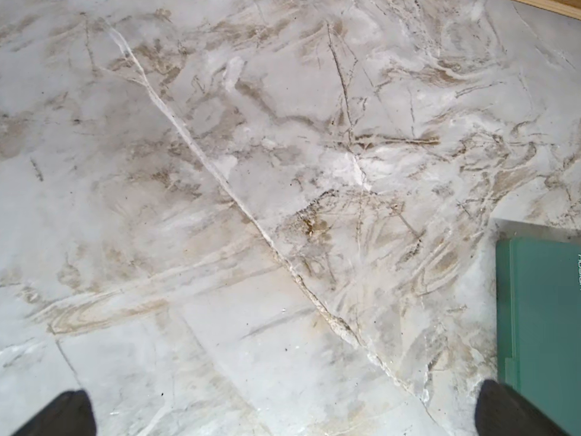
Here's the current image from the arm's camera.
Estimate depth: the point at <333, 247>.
0.315 m
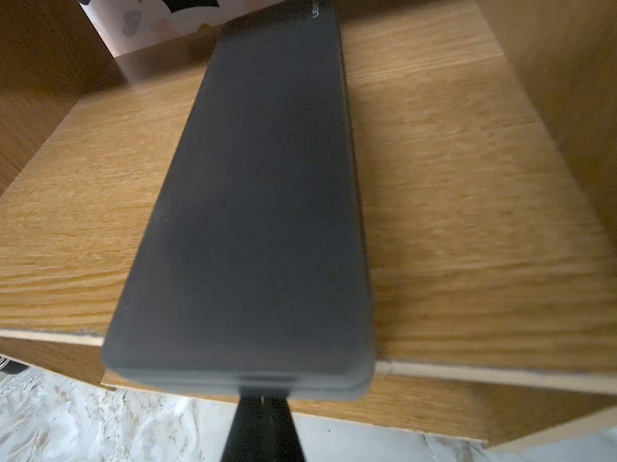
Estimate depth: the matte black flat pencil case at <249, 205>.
0.093 m
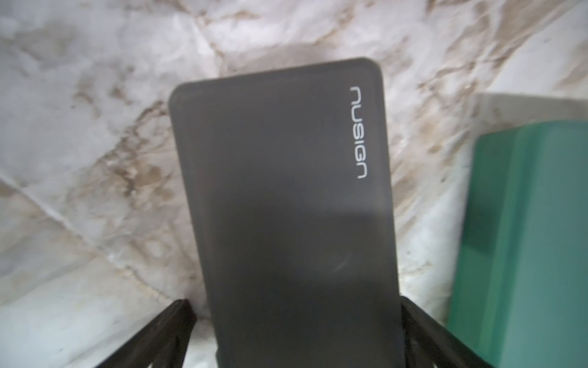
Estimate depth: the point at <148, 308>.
0.094 m
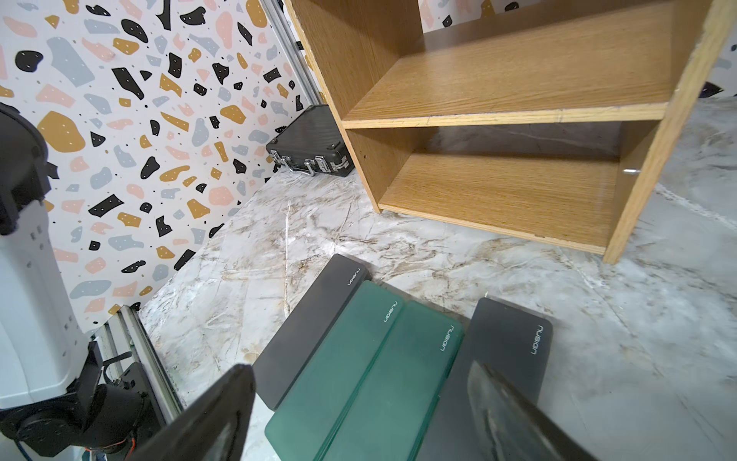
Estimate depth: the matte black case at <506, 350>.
0.242 m
